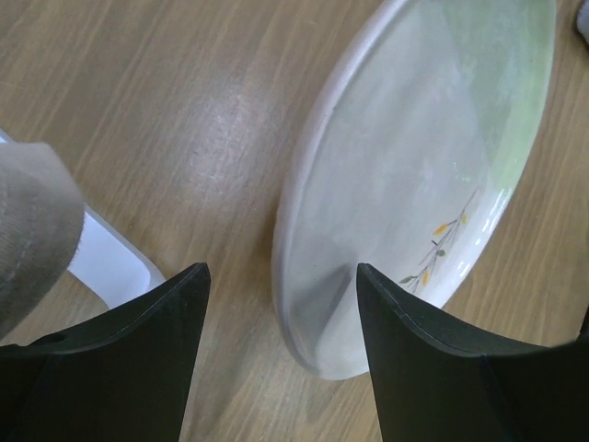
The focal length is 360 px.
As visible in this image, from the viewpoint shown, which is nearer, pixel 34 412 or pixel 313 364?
pixel 34 412

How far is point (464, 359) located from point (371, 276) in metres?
0.073

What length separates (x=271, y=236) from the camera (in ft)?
0.774

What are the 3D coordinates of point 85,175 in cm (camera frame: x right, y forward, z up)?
(-12.6, 21.2, 3.0)

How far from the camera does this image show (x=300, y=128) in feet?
0.794

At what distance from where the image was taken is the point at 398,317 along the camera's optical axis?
89 millimetres

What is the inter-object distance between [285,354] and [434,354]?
186mm

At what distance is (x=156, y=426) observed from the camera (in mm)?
93

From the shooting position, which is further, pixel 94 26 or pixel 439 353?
pixel 94 26

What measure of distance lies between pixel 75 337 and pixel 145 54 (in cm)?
20.1

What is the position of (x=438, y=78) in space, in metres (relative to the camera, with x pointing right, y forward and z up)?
(0.056, 0.141, 0.058)

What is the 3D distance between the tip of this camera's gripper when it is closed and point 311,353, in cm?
3.8

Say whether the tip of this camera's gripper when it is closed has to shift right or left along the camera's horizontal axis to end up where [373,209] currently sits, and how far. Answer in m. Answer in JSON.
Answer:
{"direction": "right", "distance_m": 0.037}

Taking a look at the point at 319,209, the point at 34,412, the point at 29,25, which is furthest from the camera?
the point at 29,25

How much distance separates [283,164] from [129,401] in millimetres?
181

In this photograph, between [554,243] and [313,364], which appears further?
[554,243]

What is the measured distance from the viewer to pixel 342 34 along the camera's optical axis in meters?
0.250

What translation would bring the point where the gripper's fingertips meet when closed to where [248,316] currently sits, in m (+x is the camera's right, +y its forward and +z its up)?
(-0.025, 0.082, -0.040)

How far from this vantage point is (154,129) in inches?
8.72

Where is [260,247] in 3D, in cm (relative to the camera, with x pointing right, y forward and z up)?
(-2.3, 23.4, -1.4)

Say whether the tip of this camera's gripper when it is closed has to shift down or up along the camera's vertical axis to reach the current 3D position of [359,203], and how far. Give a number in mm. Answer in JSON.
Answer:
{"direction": "up", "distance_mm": 27}

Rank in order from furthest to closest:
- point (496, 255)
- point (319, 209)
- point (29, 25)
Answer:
point (496, 255) → point (29, 25) → point (319, 209)

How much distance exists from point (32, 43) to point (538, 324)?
39.8 centimetres

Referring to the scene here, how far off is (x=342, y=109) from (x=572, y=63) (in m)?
0.298

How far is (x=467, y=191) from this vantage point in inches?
7.71

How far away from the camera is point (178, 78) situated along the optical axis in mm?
225

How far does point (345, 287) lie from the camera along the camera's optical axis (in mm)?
156
